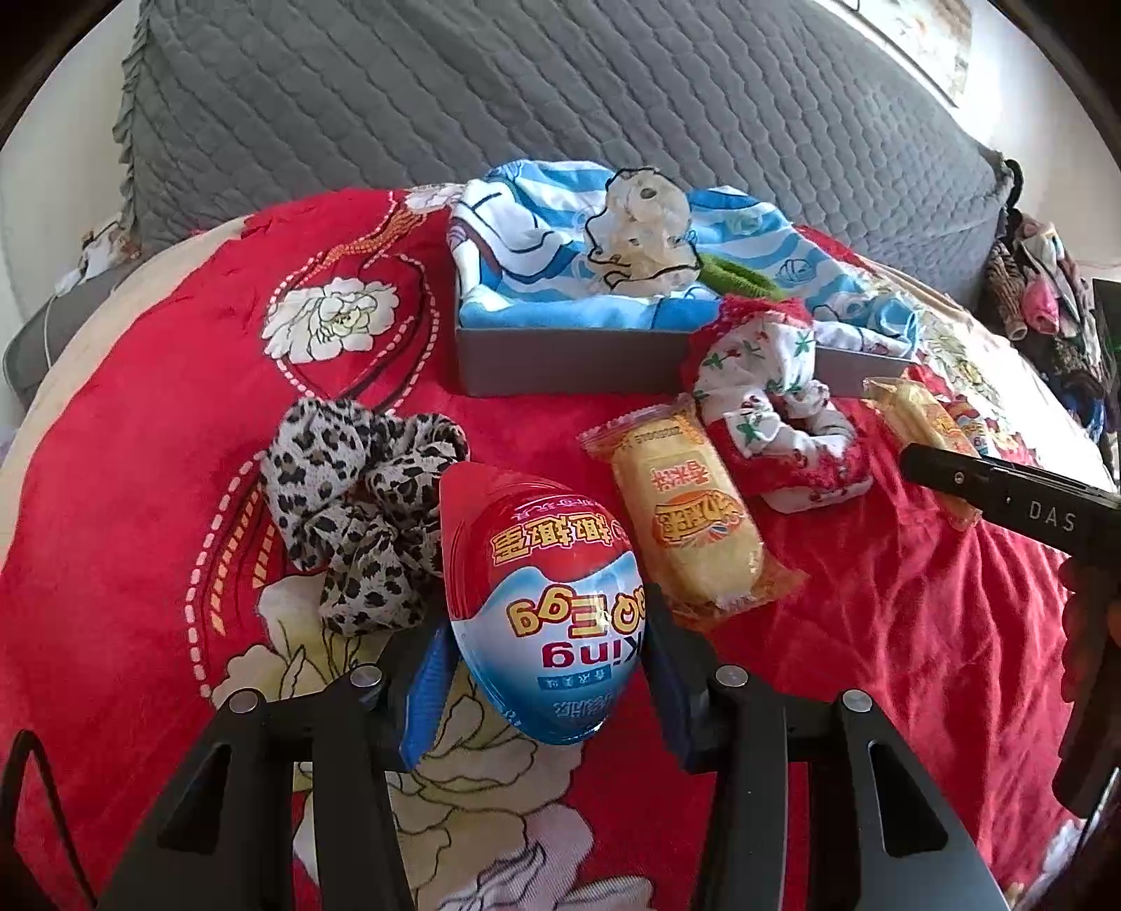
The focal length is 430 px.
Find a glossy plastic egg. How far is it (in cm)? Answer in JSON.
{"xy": [546, 602], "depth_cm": 8.7}
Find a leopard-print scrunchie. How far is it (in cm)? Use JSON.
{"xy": [352, 476], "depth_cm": 13.2}
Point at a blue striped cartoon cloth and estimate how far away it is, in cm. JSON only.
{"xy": [516, 235], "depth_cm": 26.0}
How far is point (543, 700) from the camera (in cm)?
8.7
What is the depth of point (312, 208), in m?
0.333
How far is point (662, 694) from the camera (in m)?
0.083
